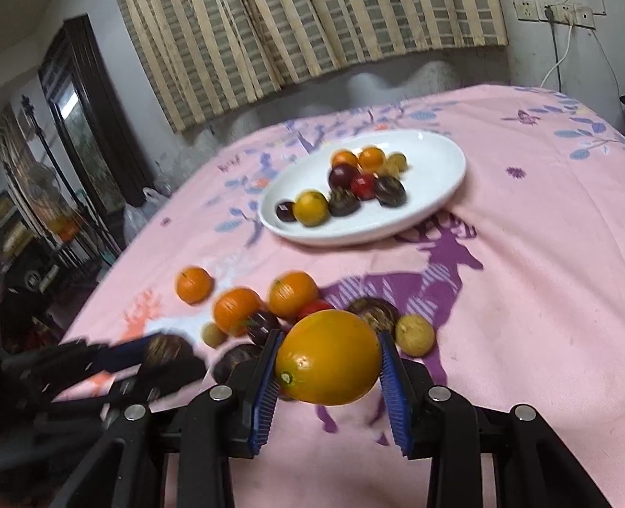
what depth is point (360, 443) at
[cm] Close to 14.9 cm.
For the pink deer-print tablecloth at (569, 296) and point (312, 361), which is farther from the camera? The pink deer-print tablecloth at (569, 296) is more distant.
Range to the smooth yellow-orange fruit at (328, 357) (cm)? Around 9.1 cm.
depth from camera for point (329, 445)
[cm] Estimated at 15.4 cm.
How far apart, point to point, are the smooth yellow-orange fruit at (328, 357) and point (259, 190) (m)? About 0.430 m apart.
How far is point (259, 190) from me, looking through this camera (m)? The depth is 0.485 m.
